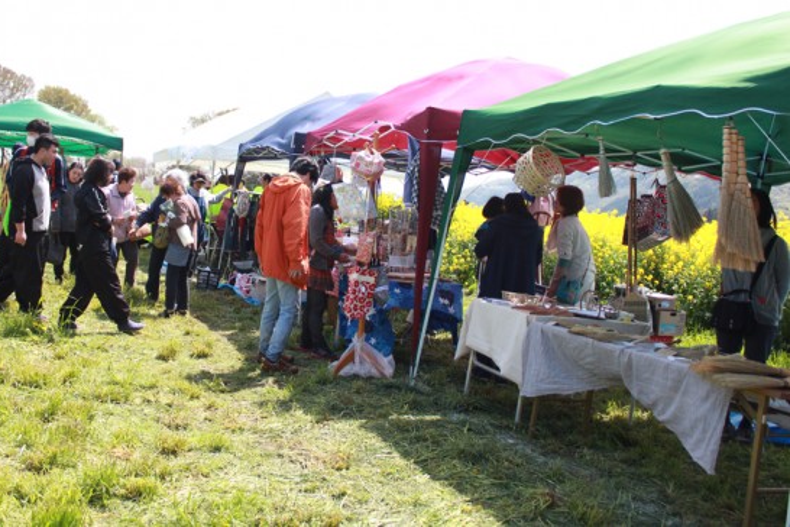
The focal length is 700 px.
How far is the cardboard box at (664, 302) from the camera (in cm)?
455.5
